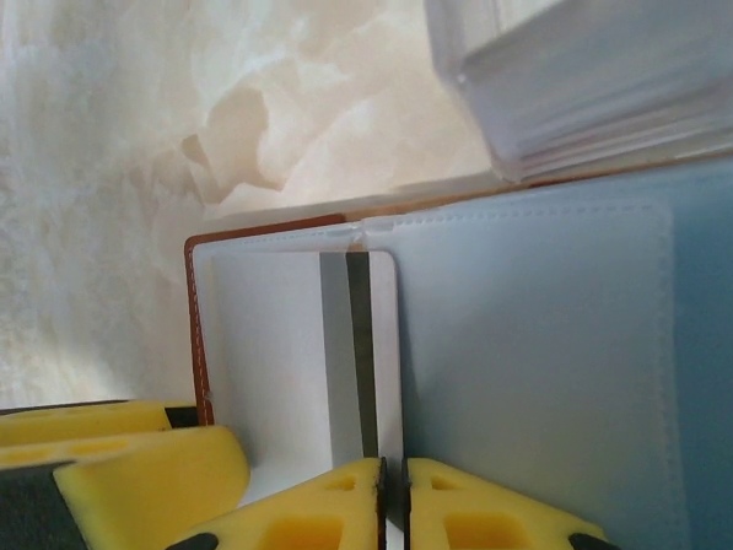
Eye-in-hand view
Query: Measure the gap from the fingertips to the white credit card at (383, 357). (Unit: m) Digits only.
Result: 0.025
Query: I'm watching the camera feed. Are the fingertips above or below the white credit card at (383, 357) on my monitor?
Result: below
